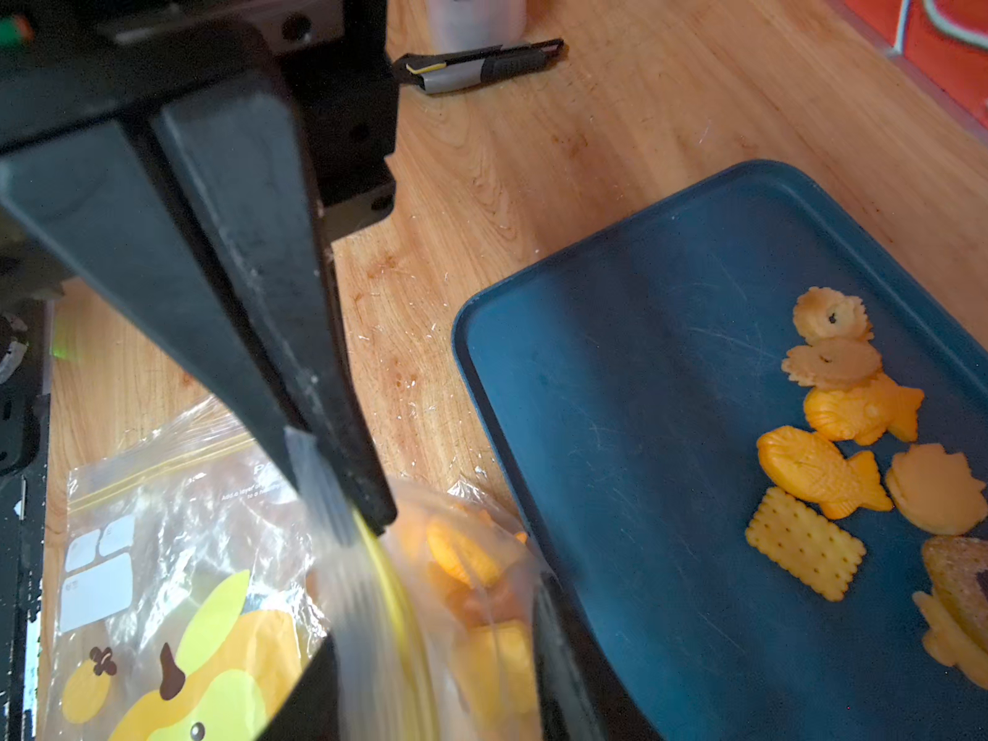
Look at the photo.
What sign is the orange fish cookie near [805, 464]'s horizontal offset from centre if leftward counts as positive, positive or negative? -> negative
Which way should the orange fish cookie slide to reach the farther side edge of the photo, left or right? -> left
